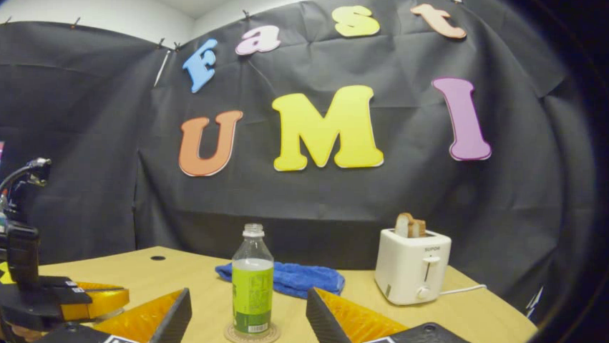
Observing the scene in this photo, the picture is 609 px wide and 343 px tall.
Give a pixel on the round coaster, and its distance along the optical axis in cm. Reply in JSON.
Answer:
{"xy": [250, 336], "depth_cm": 25.2}

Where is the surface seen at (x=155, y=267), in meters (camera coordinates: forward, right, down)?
(0.564, -0.463, 0.348)

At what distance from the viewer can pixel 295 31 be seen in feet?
3.200

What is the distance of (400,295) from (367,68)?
31.81 inches

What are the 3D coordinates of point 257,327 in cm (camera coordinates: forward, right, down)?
(25.8, -5.4, 25.5)

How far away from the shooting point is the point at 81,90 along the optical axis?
2.643ft

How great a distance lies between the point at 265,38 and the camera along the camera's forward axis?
3.362ft

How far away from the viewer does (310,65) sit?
0.862 metres

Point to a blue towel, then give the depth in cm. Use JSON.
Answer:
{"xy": [285, 278], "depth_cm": 49.3}

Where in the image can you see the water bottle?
(252, 286)

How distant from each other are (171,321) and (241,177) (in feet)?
2.476

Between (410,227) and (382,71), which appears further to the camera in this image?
(382,71)

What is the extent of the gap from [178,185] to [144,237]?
1.375ft

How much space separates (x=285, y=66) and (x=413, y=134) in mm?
612

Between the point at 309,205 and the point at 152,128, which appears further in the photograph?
the point at 152,128

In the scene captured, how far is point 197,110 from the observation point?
101.3 centimetres

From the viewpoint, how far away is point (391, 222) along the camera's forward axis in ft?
2.015

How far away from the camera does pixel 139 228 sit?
0.976 meters

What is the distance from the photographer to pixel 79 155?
30.64 inches

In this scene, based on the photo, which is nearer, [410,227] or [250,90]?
[410,227]

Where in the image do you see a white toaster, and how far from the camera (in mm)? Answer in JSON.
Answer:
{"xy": [411, 275], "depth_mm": 376}
